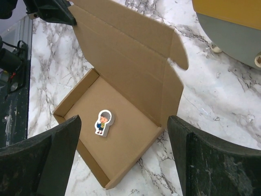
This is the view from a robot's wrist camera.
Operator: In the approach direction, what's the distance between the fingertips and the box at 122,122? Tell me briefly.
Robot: 0.083 m along the approach axis.
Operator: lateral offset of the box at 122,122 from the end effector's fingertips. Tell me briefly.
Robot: Should be 0.009 m to the left.
